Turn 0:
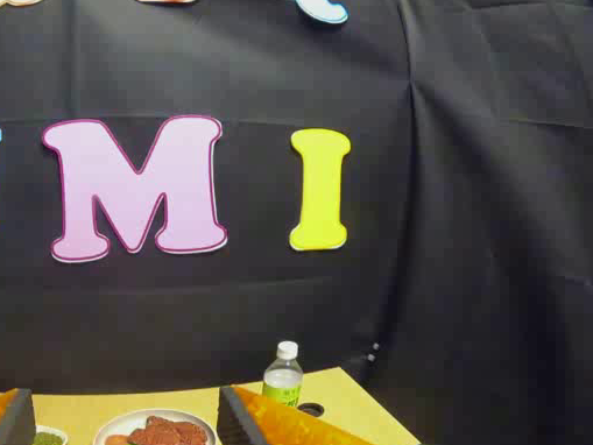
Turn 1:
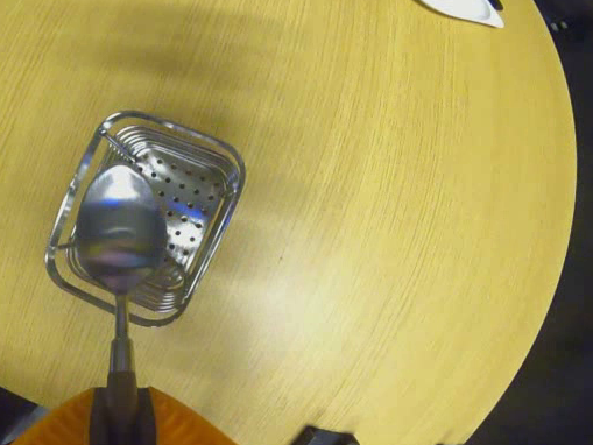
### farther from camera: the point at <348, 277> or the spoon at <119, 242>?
The farther one is the point at <348, 277>.

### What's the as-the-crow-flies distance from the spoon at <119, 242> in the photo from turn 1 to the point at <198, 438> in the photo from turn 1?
Looks like 9.5 cm.

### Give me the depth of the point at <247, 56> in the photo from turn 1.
The camera is 27.4 cm from the point at <247, 56> in the photo from turn 1.

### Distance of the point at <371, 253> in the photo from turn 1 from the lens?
Somewhere near 29.3 cm.

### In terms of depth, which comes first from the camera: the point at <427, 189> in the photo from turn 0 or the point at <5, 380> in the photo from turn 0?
The point at <5, 380> in the photo from turn 0 is in front.

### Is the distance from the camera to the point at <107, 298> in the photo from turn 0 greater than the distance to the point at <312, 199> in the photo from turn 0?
no

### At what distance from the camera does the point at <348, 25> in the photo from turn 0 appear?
The point at <348, 25> in the photo from turn 0 sits about 88.3 cm away.

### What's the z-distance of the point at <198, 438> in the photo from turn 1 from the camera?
9.6 cm or so.

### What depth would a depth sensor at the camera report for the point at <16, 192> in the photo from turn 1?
Looks like 23.0 cm.

